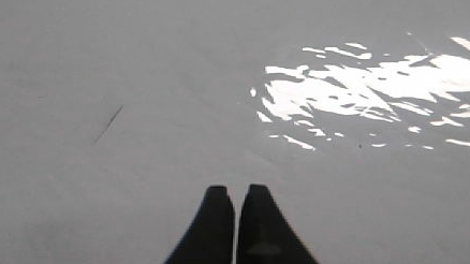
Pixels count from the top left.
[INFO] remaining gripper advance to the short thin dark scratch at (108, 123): 0.081 meters
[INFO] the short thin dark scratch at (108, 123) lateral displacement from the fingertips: Left by 0.046 meters
